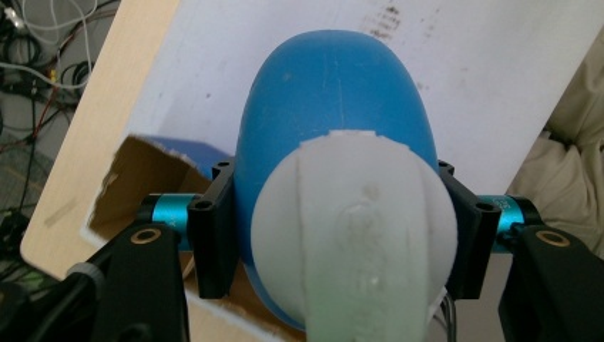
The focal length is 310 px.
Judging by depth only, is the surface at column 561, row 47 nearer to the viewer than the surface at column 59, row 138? Yes.
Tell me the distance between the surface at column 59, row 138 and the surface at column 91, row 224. About 129.2 cm.
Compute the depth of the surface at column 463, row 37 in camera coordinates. About 39.2 cm.
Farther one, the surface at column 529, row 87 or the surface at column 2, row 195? The surface at column 2, row 195.
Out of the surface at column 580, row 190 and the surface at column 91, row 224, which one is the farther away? The surface at column 580, row 190.
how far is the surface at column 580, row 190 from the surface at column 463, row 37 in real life About 32.0 cm.
